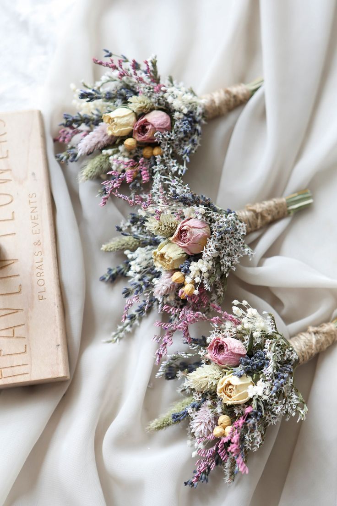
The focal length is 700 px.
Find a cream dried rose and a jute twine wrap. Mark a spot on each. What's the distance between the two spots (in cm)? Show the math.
Cream dried rose: at (234, 389), depth ≈ 43.9 cm
Jute twine wrap: at (263, 213), depth ≈ 52.2 cm
Gap across the image ≈ 11.9 cm
Depth gap = 52.2 − 43.9 = 8.3 cm
Total distance = √(gap across the image² + depth gap²) = √(11.9² + 8.3²) = 14.5 cm
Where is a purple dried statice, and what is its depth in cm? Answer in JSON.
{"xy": [95, 140], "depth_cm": 50.4}
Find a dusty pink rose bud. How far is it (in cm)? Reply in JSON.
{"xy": [192, 235], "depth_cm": 45.7}
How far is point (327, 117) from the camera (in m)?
0.541
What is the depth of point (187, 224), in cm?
45.8
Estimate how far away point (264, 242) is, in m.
0.527
